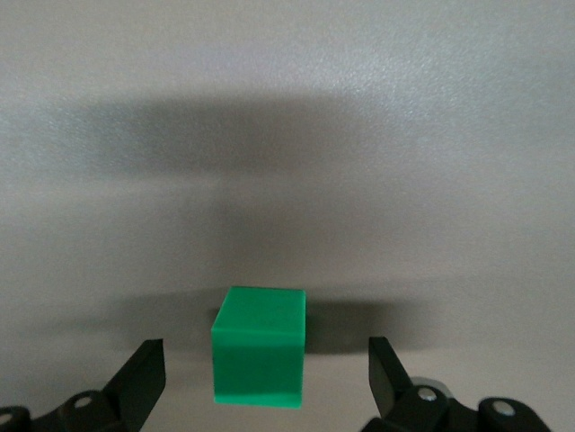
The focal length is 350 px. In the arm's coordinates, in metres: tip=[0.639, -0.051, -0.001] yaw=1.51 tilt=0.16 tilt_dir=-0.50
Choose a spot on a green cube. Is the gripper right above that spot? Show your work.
Green cube: pixel (260, 324)
Where the gripper would land: (266, 344)
Offset right in the picture: about 0.001 m
Offset up in the picture: about 0.026 m
Picture right, in the arm's axes = (cos(yaw), sin(yaw)) = (cos(1.51), sin(1.51)) = (0.061, 0.998)
Picture up, in the arm's axes = (-sin(yaw), cos(yaw)) = (-0.998, 0.061)
Move = offset right * picture right + offset up * picture up = 0.001 * (0.061, 0.998) + 0.026 * (-0.998, 0.061) = (-0.026, 0.003) m
Target = tip + move = (0.639, -0.051) + (-0.026, 0.003) = (0.613, -0.048) m
Length of the move = sqrt((-0.026)^2 + 0.003^2) = 0.026 m
Lined up (within 0.02 m)? 0.026 >= 0.02, so no
